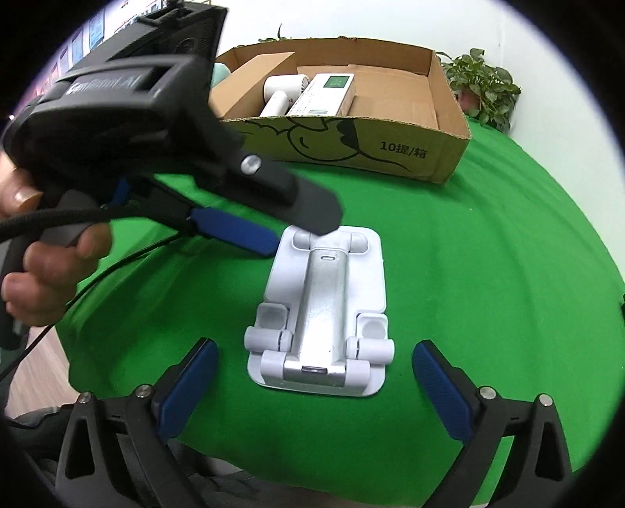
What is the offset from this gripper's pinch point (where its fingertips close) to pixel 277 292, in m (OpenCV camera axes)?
(-0.021, -0.024, 0.001)

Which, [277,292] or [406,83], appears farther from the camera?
[406,83]

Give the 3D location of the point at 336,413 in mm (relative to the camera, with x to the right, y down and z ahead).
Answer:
(11, 69, 99)

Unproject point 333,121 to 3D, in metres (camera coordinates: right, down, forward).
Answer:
(0.019, -0.145, 0.202)

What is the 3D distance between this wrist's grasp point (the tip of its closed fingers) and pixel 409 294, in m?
0.062

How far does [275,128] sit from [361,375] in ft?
0.803

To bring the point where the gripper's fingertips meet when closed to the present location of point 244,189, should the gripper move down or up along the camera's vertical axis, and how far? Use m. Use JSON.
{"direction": "up", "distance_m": 0.070}

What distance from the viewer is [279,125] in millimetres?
220

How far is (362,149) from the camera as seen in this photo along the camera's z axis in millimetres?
225

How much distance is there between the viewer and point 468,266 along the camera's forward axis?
0.501ft

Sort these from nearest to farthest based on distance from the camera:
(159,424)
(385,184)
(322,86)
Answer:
(159,424) < (385,184) < (322,86)

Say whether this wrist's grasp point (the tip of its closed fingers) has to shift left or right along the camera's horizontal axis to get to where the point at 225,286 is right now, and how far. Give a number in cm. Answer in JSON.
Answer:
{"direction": "left", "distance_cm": 5.8}

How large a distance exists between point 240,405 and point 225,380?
0.015m

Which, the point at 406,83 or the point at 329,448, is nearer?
the point at 329,448

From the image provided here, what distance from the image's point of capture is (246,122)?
0.222 metres

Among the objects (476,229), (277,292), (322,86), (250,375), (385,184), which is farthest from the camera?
(322,86)

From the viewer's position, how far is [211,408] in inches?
3.93

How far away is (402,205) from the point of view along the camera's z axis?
20.1 cm

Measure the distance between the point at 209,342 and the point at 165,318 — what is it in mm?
51

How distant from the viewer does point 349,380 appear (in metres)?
0.094

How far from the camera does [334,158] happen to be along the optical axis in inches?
9.63

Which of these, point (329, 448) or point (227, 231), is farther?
point (227, 231)

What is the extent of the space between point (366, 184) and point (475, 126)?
67.9 centimetres

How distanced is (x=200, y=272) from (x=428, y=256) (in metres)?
0.162

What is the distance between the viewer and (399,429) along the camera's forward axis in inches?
3.59

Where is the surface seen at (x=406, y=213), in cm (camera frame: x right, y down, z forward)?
(8.0, -4.9, 19.3)

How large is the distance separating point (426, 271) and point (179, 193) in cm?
18.0
